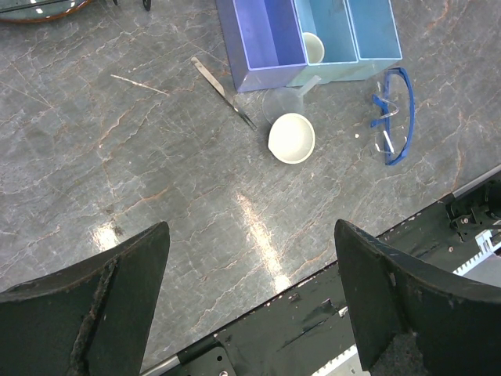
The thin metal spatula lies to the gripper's left.
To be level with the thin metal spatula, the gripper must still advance 11.4 inches.
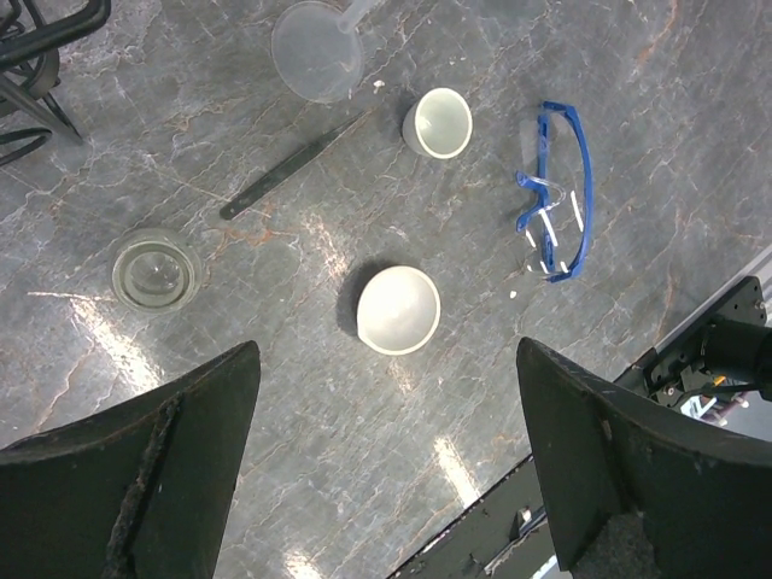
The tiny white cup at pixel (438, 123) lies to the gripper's right.
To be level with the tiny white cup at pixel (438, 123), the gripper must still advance 9.1 inches.
